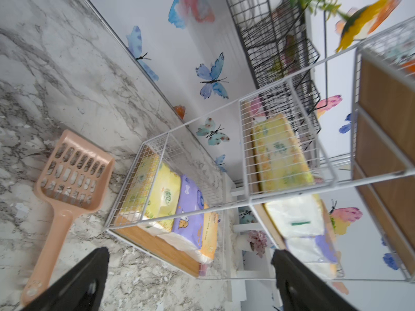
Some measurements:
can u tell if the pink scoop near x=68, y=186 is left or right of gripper Left, I think.
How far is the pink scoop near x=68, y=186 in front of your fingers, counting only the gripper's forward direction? About 0.148 metres along the axis.
